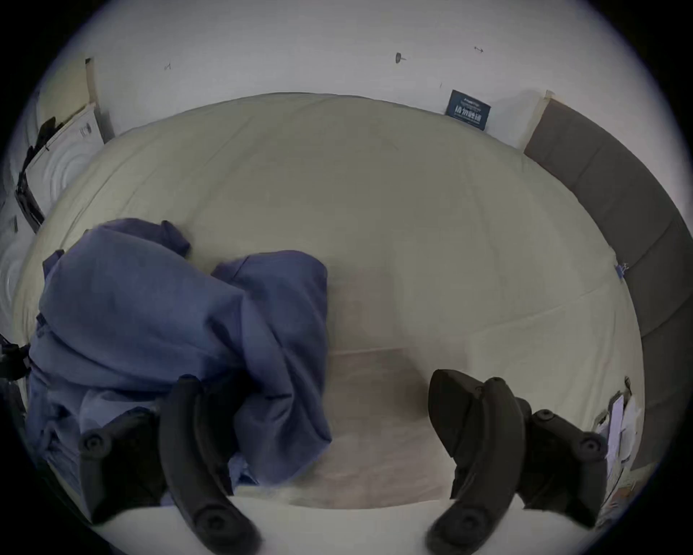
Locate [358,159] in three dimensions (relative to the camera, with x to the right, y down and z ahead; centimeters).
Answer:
(1.3, -13.6, 20.9)

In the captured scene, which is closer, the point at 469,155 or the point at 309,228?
the point at 309,228

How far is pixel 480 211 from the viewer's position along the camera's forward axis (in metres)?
0.186

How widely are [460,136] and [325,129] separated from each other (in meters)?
0.337

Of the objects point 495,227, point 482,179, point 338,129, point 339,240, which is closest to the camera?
point 339,240

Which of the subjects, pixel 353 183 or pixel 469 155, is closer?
pixel 353 183

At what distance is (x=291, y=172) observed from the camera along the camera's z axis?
181 millimetres

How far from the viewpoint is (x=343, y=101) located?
43.0 centimetres

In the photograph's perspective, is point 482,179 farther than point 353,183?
Yes

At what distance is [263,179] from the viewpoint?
172mm

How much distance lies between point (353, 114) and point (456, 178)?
0.893 feet

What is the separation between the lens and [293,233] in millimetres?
139

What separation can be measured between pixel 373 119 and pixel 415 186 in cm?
26.0

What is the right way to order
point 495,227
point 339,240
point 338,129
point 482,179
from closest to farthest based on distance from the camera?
1. point 339,240
2. point 495,227
3. point 482,179
4. point 338,129

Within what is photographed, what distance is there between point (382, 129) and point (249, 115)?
11.20 inches

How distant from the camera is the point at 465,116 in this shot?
0.543 meters

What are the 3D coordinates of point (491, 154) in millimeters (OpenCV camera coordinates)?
(329, -280, 333)

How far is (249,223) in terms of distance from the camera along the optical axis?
14.0 centimetres

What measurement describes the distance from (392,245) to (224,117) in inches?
19.46

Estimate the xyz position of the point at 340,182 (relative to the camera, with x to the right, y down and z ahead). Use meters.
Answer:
(-0.006, -0.089, 0.178)

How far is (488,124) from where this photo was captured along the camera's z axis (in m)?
0.541

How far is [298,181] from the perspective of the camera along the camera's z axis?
0.567 feet

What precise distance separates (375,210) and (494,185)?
8.70 inches
